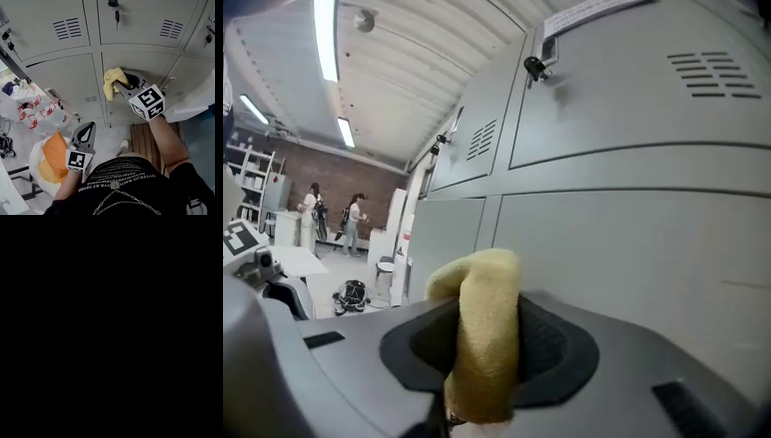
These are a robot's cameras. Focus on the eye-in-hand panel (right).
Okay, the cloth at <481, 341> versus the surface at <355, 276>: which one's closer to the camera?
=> the cloth at <481, 341>
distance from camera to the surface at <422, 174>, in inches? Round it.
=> around 148 inches
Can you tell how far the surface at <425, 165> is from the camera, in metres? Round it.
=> around 3.58 metres
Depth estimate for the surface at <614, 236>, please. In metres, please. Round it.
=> around 0.08 metres
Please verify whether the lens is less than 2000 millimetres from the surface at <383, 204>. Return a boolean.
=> false
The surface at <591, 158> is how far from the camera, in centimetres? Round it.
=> around 10 centimetres
